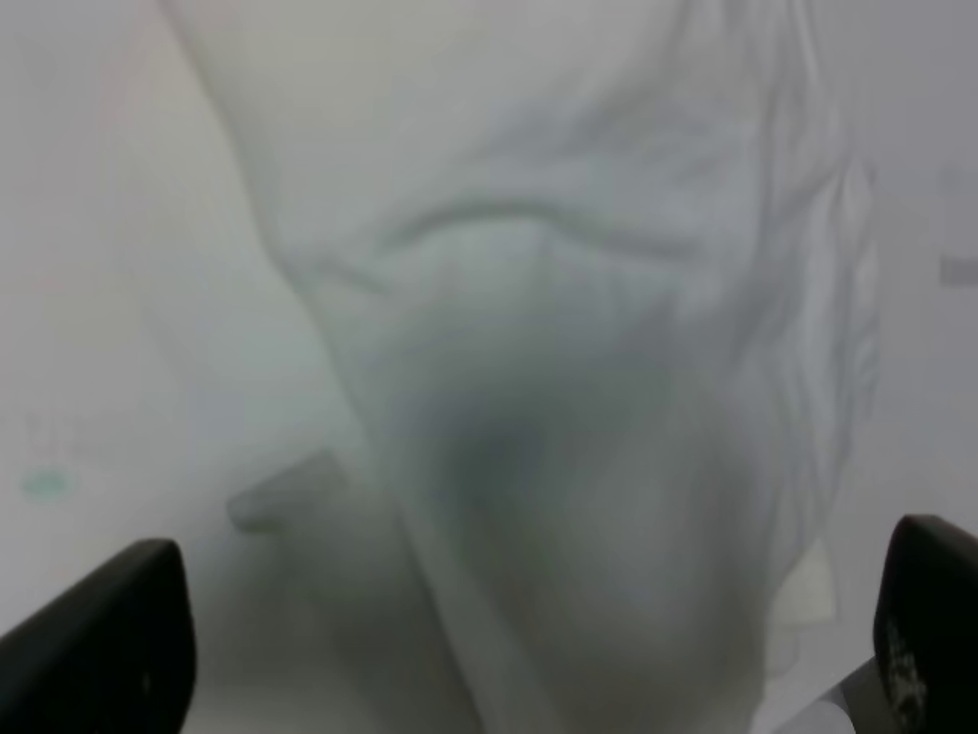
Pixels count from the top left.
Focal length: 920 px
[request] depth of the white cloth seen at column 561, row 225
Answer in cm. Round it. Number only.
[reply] 26
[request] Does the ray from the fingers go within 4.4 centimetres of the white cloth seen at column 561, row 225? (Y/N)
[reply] Y
